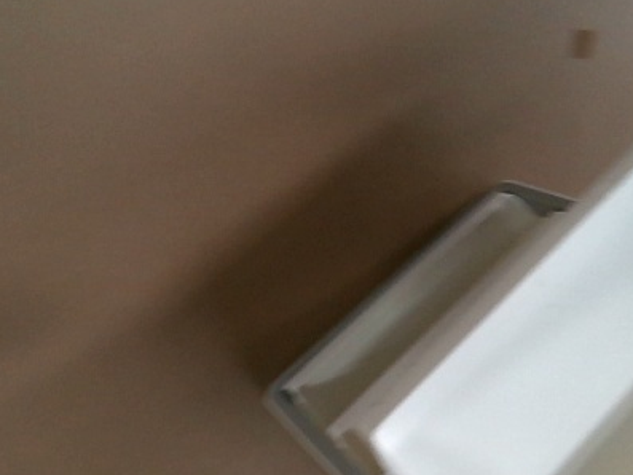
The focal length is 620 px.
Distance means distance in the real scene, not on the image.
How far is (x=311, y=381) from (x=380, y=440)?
0.199m

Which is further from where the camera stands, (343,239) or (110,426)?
(343,239)

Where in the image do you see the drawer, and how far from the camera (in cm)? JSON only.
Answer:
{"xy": [600, 369], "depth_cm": 38.6}

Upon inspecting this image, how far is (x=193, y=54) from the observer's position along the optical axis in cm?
37.5

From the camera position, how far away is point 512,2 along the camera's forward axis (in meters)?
0.497

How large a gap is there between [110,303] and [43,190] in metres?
0.081

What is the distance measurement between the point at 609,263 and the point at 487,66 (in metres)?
0.218

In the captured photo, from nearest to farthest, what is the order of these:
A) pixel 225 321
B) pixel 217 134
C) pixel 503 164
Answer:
1. pixel 217 134
2. pixel 225 321
3. pixel 503 164

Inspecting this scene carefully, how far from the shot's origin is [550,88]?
1.813 feet

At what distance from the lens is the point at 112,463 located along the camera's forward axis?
0.424 metres

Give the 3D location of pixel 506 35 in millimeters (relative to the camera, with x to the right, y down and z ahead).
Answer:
(153, -162, 505)

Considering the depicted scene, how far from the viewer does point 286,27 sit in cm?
40.1

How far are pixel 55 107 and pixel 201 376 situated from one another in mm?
205

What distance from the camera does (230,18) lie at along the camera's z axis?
1.247 ft

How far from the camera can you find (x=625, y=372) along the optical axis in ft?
1.322

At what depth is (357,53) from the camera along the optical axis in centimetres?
43.5

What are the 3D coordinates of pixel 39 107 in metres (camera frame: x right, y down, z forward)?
(-0.145, -0.067, 0.339)
